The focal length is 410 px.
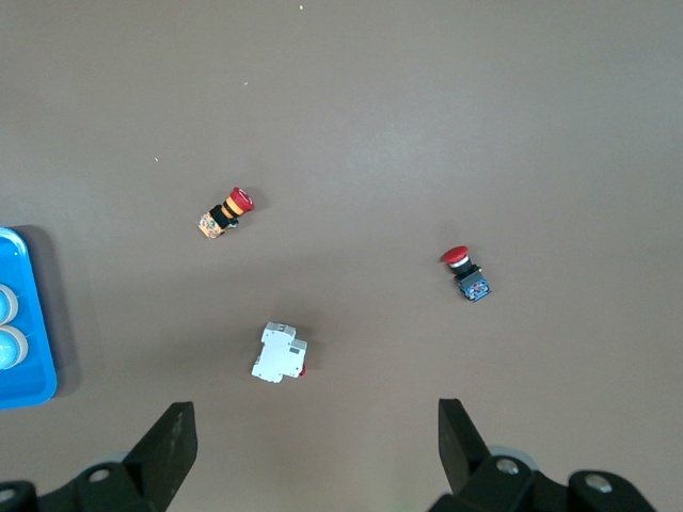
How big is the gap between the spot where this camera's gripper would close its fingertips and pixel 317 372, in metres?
0.488

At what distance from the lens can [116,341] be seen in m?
0.624

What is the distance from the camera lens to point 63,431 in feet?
2.107

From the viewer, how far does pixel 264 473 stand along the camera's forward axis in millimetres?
658

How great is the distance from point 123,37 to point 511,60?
54.2 centimetres

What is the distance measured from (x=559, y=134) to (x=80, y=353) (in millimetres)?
785

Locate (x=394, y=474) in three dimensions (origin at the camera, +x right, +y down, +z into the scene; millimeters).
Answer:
(81, 349, 662)

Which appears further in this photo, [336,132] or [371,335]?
[371,335]

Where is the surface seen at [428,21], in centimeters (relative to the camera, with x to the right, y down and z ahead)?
(11.7, -32.7, 56.8)

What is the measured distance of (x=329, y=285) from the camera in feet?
2.029

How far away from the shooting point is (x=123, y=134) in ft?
1.912

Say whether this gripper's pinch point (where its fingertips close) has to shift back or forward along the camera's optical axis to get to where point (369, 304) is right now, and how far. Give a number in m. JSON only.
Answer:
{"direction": "forward", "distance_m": 0.459}

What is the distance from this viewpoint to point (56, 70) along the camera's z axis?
569 millimetres

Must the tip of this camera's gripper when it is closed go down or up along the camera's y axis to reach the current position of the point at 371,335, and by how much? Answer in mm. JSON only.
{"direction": "down", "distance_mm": 59}

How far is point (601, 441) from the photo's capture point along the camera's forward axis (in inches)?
25.95

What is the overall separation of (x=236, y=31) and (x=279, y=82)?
0.293 ft

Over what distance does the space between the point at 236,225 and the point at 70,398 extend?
1.241ft

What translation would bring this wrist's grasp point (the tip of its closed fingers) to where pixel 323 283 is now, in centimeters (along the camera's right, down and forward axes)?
(-1.9, -2.2, 45.4)

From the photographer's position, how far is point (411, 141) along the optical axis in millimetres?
590

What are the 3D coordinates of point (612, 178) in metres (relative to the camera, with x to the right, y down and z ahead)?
(0.394, -0.116, 0.601)

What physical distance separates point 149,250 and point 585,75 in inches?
26.61

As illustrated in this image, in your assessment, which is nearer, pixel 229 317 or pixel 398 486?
pixel 229 317

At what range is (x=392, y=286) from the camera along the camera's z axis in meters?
0.620

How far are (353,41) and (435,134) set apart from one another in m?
0.173

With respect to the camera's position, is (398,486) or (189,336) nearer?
(189,336)
